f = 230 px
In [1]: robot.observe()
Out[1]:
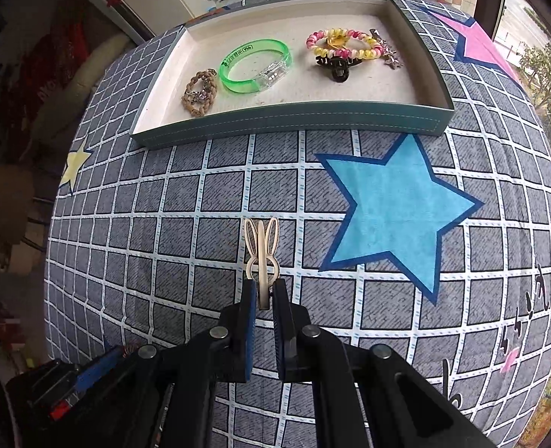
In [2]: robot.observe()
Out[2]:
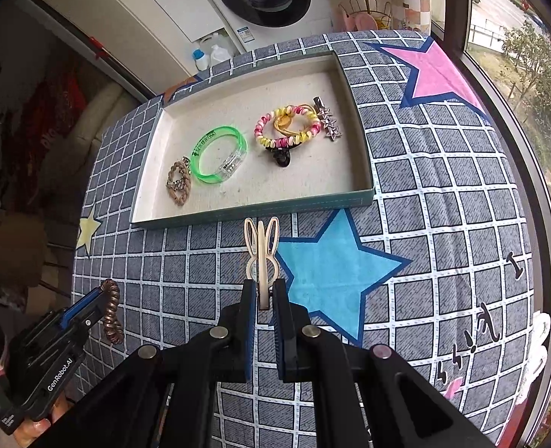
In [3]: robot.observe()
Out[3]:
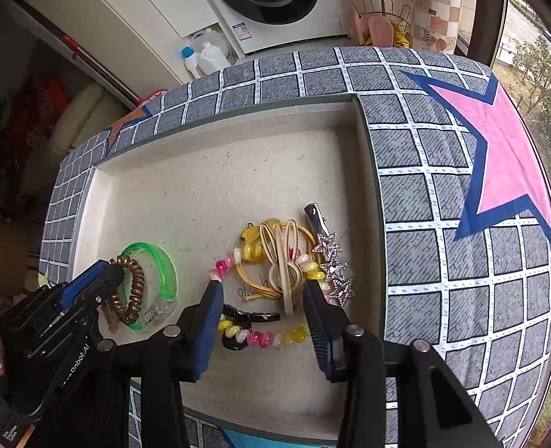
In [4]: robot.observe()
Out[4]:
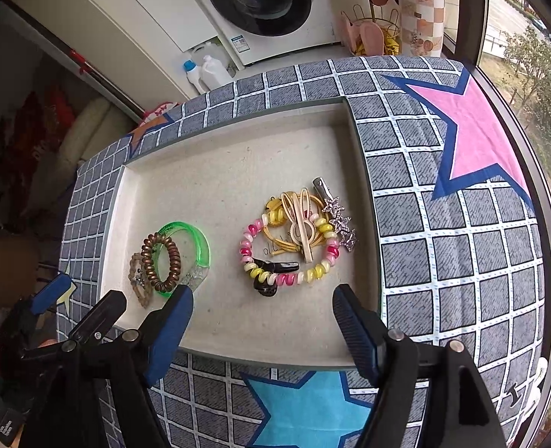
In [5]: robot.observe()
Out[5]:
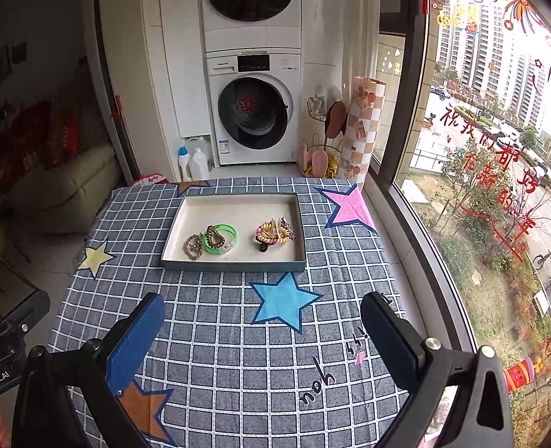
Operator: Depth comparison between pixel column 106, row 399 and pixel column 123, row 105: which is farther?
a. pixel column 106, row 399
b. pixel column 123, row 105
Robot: b
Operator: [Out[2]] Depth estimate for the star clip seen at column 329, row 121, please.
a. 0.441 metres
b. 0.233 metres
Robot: b
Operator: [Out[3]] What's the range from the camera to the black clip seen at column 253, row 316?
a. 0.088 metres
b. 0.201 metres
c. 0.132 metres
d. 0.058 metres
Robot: c
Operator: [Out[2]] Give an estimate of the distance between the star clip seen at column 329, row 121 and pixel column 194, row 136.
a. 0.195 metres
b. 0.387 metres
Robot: a
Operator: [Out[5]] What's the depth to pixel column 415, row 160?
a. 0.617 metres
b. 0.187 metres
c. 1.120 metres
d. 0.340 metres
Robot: c
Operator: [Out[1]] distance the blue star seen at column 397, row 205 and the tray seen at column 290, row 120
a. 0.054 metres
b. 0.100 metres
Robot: b
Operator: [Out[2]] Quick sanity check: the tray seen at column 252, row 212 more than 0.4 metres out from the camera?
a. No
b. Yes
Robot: a
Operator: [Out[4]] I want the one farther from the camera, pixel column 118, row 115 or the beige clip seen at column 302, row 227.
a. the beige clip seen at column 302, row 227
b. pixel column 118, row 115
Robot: b
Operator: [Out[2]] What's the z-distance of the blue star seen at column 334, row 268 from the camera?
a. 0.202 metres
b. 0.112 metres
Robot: a
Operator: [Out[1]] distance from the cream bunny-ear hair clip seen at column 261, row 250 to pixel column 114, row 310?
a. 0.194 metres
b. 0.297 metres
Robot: a
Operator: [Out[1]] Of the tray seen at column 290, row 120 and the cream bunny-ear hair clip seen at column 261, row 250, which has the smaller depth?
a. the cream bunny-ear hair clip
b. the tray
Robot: a
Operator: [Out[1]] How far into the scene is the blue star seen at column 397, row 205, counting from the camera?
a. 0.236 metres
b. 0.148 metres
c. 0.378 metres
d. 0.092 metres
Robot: b
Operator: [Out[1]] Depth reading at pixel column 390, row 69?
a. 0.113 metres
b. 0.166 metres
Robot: b
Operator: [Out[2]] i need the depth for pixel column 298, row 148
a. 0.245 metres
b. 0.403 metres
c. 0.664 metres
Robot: a
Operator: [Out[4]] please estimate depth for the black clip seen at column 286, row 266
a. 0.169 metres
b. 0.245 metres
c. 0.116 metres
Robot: a
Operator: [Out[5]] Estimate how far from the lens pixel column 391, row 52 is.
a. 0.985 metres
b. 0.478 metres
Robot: a
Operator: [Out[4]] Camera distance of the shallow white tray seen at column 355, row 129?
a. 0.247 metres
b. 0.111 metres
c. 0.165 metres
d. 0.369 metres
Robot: c
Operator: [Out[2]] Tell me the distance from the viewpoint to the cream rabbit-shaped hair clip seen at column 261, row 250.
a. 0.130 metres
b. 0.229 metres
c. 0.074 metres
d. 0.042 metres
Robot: a
